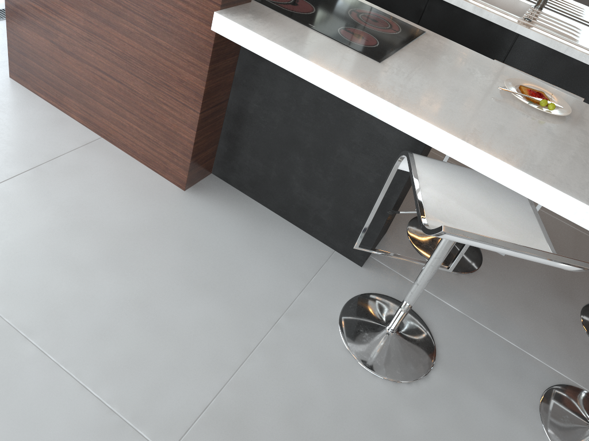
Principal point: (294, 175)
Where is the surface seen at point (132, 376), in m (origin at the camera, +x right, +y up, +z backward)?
(-0.44, -0.55, -1.39)

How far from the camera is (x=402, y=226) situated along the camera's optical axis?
225 cm

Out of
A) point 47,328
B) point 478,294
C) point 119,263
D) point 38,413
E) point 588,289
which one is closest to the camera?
point 38,413

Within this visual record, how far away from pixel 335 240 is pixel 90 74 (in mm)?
1173

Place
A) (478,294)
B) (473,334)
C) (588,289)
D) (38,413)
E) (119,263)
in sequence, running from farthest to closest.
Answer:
(588,289) > (478,294) > (473,334) > (119,263) > (38,413)

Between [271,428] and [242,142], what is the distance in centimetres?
105

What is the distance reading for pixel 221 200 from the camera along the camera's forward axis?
2.06 meters

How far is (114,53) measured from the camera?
1907 millimetres

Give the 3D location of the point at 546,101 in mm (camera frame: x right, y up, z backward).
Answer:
(823, 242, -1663)

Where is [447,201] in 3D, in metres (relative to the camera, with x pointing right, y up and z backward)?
(0.40, -0.07, -1.33)

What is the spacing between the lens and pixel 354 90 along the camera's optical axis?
4.74 ft

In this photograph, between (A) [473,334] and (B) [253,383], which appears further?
(A) [473,334]

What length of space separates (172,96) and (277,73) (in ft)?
1.29

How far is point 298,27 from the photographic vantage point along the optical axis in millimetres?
1666

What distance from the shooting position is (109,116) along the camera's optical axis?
207 centimetres

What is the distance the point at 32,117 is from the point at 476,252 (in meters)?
1.99

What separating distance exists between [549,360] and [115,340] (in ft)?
4.97

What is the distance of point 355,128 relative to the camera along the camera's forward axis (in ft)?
5.69

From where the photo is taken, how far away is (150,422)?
131 cm

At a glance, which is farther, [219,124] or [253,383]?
[219,124]

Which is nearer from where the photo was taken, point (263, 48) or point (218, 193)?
point (263, 48)

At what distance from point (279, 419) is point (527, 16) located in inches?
92.7

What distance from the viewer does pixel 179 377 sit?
142 cm
